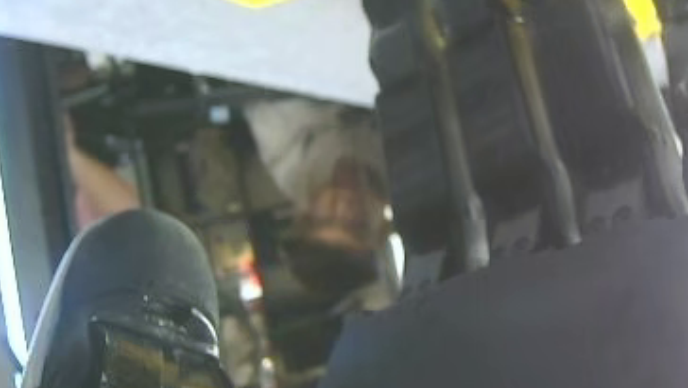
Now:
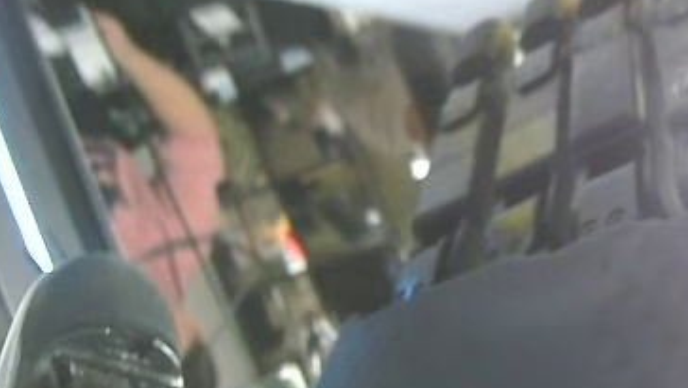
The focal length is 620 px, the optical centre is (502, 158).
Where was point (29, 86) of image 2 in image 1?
[39, 135]
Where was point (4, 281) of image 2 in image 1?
out of view
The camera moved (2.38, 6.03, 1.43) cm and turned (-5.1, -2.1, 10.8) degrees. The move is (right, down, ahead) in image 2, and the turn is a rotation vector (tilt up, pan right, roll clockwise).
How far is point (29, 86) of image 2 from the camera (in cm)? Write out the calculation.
In image 1: (39, 135)
Lens distortion: small
Corrected for the turn = (39, 135) rotated by (5.1, 2.1, -10.8) degrees = (72, 164)
Shift in y = 164 − 86 = 78 px
Pixels from centre = 164 − 158 = 6 px
Depth = (focal length × move down − pixels from centre × move ahead) ÷ shift = (620 × 6.03 − 6 × 1.43) ÷ 78 = (3738.6 − 8.58) ÷ 78 = 3730.02 ÷ 78 = 47.8 cm
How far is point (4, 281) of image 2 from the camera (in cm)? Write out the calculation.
In image 1: out of view, so can't triangulate
Depth by eye ≈ 39.3 cm
